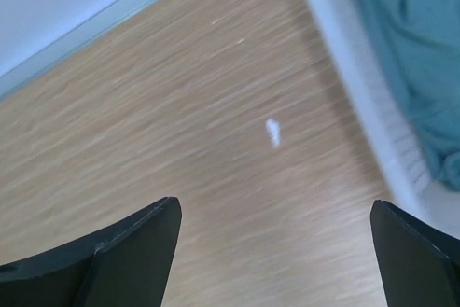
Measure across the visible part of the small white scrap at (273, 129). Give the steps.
Physical size ≈ 2.8 cm
Opposite edges: (270, 119), (279, 144)
Apparent size = √((279 - 270)² + (144 - 119)²) = 27 px
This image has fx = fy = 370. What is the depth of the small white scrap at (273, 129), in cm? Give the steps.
Distance = focal length × physical size / apparent size = 370 × 2.8 / 27 = 38.4 cm
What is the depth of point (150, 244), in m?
0.12
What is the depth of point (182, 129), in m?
0.40
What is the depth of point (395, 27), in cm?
28.5
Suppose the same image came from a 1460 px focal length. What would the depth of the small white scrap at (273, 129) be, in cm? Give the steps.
Distance = focal length × physical size / apparent size = 1460 × 2.8 / 27 = 151.4 cm
